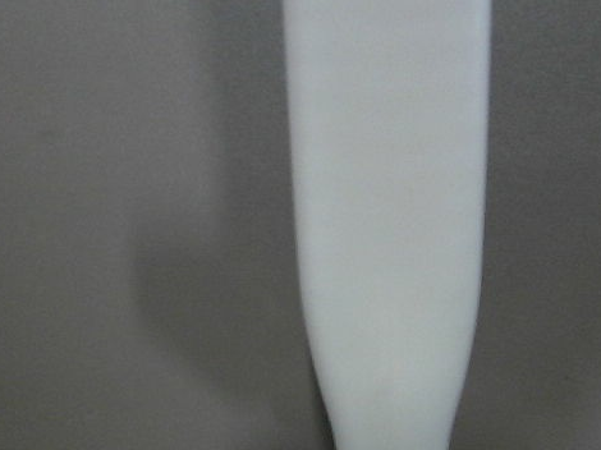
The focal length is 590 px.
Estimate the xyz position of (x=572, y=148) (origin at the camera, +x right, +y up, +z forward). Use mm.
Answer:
(78, 22, 168)

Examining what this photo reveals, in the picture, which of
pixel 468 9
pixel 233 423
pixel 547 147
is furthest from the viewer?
pixel 233 423

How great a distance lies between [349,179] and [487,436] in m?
0.113

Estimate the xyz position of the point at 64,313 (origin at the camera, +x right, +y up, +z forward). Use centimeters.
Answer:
(-7.6, -2.9, 19.4)

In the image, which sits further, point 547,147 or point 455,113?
point 547,147

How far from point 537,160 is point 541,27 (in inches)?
1.46

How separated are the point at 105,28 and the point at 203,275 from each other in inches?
3.10

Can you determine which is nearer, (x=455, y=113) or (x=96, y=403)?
(x=455, y=113)

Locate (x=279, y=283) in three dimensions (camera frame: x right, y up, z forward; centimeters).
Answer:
(-0.6, -1.8, 18.4)

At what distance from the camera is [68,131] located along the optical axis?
18.5 cm

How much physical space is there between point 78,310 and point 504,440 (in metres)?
0.142

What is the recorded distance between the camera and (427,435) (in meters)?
0.120

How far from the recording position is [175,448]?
0.196 metres

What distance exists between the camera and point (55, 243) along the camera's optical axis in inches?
7.51

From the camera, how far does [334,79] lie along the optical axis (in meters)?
0.114

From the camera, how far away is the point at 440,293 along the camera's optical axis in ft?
0.381

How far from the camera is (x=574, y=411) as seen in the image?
0.584 feet

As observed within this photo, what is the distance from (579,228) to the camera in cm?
17.0

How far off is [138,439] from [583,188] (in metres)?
0.161

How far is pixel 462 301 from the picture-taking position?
11.8 centimetres

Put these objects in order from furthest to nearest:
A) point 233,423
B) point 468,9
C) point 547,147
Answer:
point 233,423 > point 547,147 > point 468,9

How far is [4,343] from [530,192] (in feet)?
0.568

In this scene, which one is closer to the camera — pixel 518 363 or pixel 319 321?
pixel 319 321
